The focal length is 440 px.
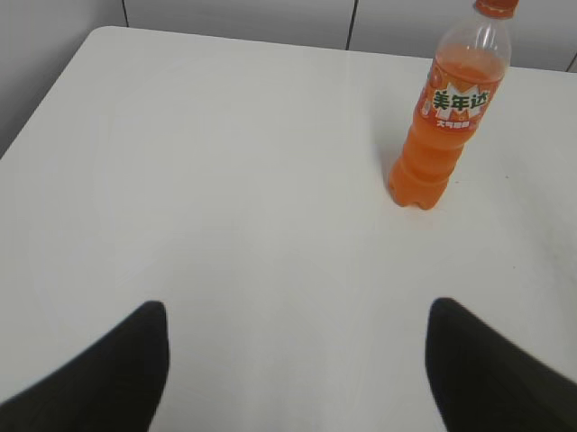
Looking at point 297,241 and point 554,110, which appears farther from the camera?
point 554,110

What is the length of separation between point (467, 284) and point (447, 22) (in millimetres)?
511

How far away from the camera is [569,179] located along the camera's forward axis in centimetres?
53.7

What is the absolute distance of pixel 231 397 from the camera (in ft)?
1.082

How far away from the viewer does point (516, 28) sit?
2.461ft

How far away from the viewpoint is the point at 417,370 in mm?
356

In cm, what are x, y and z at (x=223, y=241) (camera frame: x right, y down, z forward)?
(-6.3, 3.9, 42.6)

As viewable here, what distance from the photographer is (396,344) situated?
1.214 feet

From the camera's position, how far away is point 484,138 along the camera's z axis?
57.9 cm

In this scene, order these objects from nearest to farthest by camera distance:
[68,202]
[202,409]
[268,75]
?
[202,409] < [68,202] < [268,75]

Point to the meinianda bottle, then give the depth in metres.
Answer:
(451, 118), 0.400 metres

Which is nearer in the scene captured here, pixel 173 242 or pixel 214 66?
pixel 173 242

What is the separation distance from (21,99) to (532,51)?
0.809 meters

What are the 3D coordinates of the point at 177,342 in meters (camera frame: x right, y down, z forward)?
(-0.088, 0.112, 0.354)

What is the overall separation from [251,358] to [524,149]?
1.438 ft

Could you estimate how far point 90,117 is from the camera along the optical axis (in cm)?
53.7

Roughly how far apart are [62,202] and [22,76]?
262 mm

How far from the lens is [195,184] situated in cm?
47.4
